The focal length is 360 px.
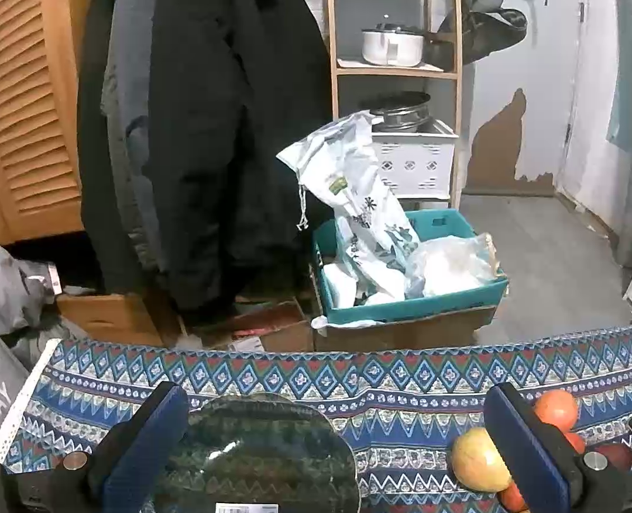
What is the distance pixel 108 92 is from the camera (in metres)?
0.515

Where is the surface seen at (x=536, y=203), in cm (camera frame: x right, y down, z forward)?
(117.8, -30.7, 165.5)

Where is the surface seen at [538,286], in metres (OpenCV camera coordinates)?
(0.817, 0.100, 1.137)

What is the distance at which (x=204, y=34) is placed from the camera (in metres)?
0.502

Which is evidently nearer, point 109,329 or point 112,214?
point 112,214

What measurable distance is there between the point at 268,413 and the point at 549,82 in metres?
1.882

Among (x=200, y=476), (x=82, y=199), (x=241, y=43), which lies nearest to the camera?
(x=200, y=476)

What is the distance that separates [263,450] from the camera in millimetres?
388

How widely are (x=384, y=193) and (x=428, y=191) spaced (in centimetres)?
16.6

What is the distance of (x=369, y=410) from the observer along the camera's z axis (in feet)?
1.302

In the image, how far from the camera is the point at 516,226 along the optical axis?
1.471 m

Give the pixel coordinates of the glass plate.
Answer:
(255, 494)

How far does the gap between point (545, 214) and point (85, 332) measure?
6.660ft

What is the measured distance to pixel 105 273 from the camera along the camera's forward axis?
68.9cm

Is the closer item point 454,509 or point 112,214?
point 454,509

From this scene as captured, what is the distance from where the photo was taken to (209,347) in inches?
33.91

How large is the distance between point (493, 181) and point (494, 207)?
176 millimetres

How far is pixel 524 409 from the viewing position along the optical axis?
0.258 feet
